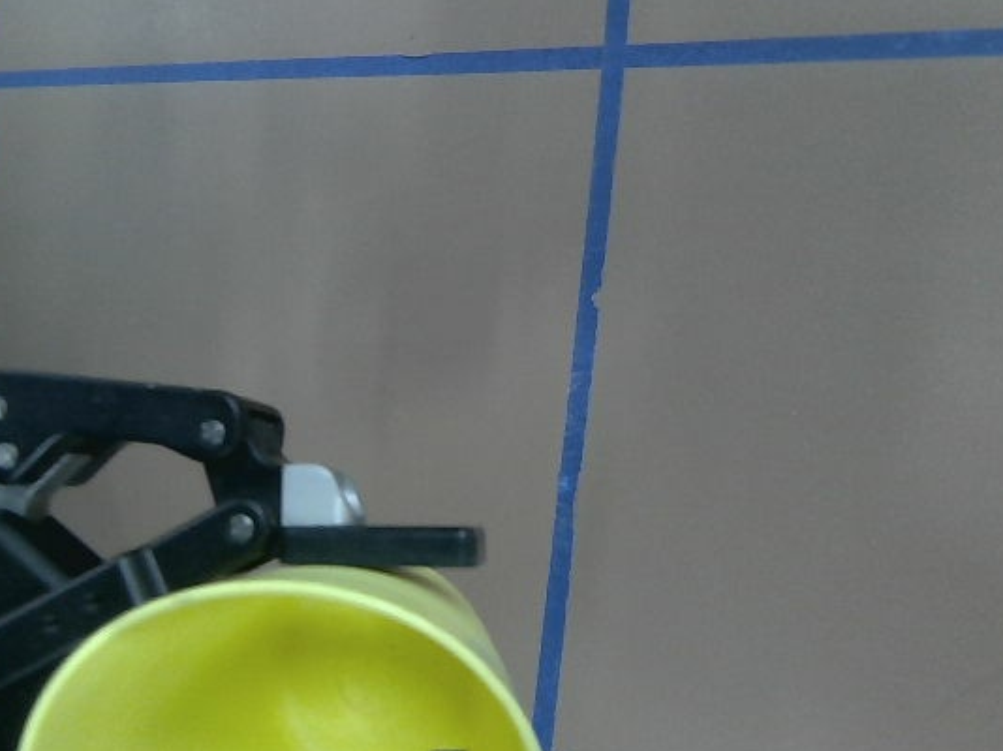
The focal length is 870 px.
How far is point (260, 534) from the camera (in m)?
0.168
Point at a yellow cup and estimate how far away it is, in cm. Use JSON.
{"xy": [312, 676], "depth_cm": 19.6}
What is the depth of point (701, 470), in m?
0.359
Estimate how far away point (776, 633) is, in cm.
34.6
